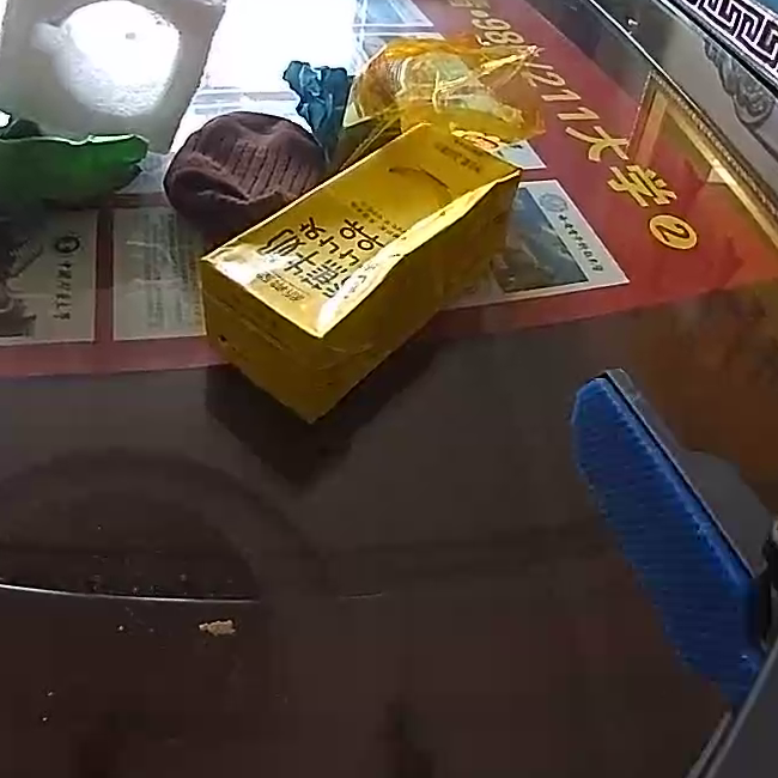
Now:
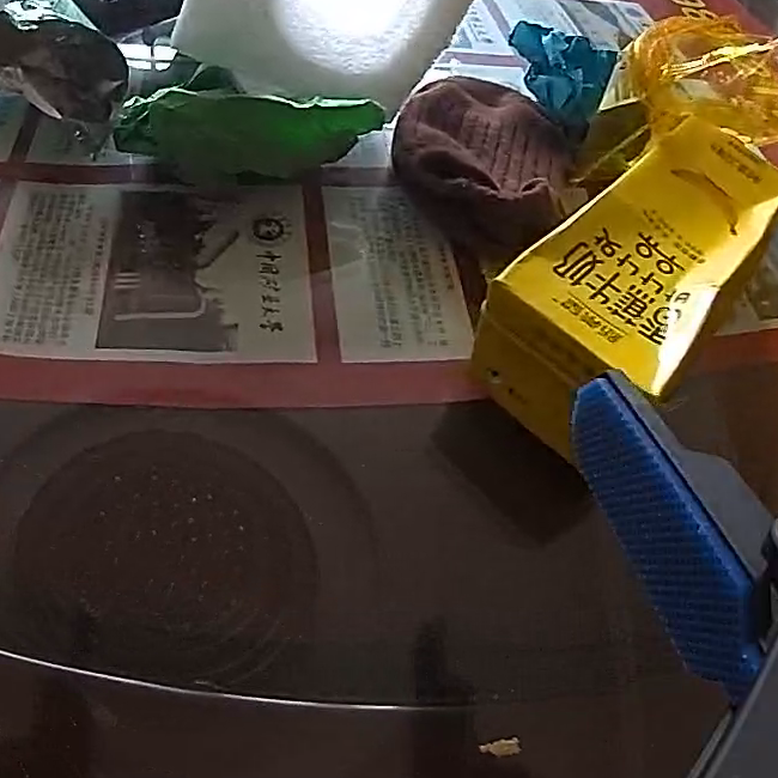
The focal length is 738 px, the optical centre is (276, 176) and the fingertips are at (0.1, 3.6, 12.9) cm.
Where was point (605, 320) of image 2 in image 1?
[293, 285]
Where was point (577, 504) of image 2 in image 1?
[309, 443]
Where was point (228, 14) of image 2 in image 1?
[23, 77]
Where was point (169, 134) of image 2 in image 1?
out of view
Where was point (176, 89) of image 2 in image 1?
out of view
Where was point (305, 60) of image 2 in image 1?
[88, 108]
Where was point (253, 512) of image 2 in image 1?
[38, 452]
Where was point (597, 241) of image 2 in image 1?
[302, 228]
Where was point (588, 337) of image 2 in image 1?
[274, 299]
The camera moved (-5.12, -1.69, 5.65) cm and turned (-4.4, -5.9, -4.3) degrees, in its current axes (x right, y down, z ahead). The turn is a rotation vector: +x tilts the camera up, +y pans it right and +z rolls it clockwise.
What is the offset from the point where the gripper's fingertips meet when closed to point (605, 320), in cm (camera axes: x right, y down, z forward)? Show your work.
Same point in image 1: (293, 285)
Lens distortion: too large to triangulate
Estimated depth ≈ 15.6 cm
Right of the camera ≈ 7.6 cm
Down from the camera ≈ 3.3 cm
From the fingertips = (right, down, depth) − fingertips = (7.6, 3.3, 15.6) − (0.1, 3.6, 12.9) = (7.5, -0.3, 2.7) cm
Would the fingertips close on that exact spot? no
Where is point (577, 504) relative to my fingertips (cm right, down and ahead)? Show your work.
Same point in image 1: (309, 443)
Lens distortion: too large to triangulate
Estimated depth ≈ 16.1 cm
Right of the camera ≈ 7.6 cm
Down from the camera ≈ 8.3 cm
From the fingertips = (right, down, depth) − fingertips = (7.6, 8.3, 16.1) − (0.1, 3.6, 12.9) = (7.5, 4.7, 3.2) cm
Would the fingertips close on that exact spot? no
